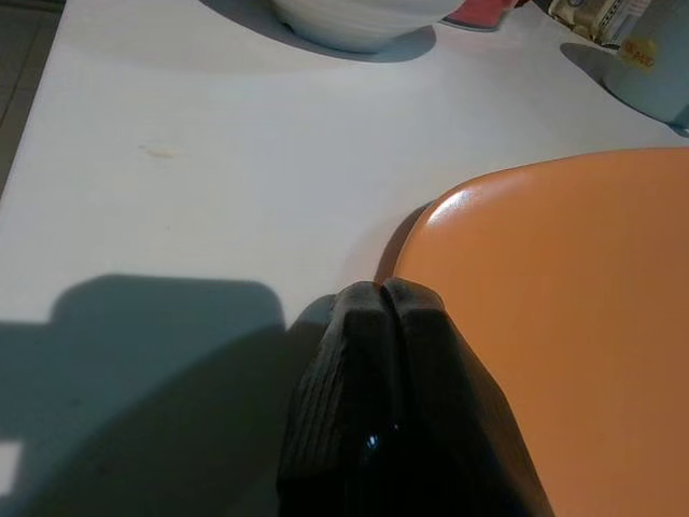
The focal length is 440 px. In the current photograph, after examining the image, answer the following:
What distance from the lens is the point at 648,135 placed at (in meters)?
0.29

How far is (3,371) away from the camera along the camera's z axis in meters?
0.09

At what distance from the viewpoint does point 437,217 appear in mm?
145

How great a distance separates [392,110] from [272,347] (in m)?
0.14

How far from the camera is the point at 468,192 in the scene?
0.506 feet

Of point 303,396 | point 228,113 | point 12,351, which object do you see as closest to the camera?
point 303,396

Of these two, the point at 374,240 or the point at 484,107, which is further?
the point at 484,107

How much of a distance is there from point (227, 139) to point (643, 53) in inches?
12.15

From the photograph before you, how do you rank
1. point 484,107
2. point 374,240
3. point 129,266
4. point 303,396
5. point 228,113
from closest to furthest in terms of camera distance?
point 303,396, point 129,266, point 374,240, point 228,113, point 484,107

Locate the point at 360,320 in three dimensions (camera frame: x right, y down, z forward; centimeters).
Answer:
(0.2, 1.0, 7.5)

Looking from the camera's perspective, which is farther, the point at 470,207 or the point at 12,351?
the point at 470,207

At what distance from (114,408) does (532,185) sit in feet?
0.49

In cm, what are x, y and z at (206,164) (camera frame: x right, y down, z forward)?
(-4.9, -3.3, 14.9)

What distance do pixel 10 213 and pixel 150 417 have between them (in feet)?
0.23

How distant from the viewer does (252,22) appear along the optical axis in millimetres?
234

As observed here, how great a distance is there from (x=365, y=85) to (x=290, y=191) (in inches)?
3.81

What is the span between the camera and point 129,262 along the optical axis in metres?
0.12

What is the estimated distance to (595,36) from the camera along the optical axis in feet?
1.44

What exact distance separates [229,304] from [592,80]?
334 mm

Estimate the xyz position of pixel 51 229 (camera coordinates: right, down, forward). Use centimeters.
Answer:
(-8.0, -0.8, 11.7)

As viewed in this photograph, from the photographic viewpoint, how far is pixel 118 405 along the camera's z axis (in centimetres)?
9.5

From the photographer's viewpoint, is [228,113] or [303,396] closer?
[303,396]

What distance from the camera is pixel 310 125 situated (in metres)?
0.18
